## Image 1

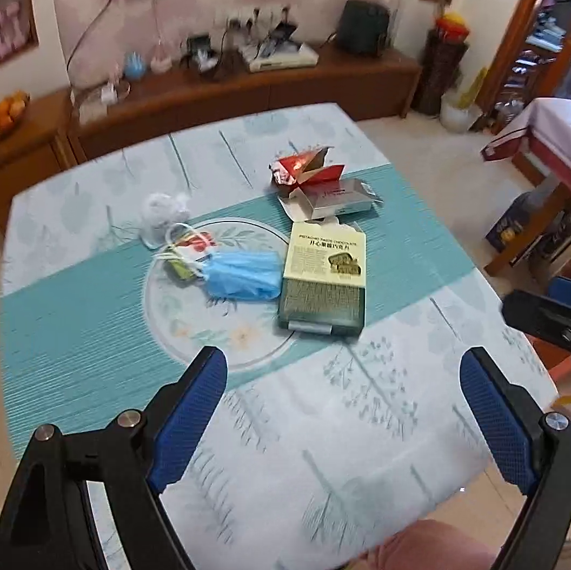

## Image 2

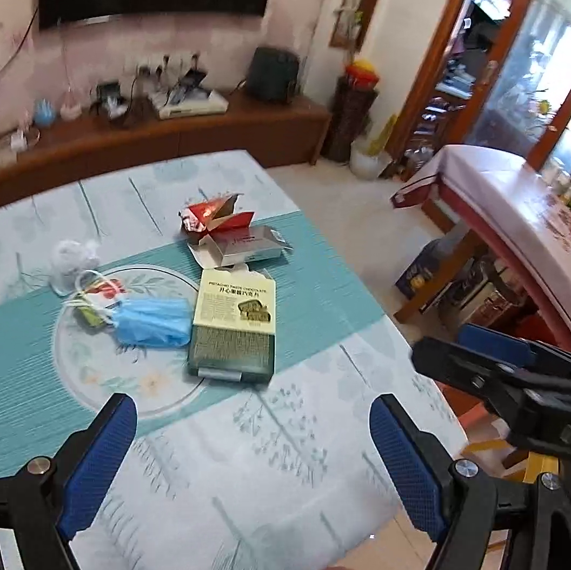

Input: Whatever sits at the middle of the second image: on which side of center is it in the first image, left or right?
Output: right
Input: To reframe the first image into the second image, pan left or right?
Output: right
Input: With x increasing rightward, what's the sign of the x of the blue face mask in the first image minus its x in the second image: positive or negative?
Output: positive
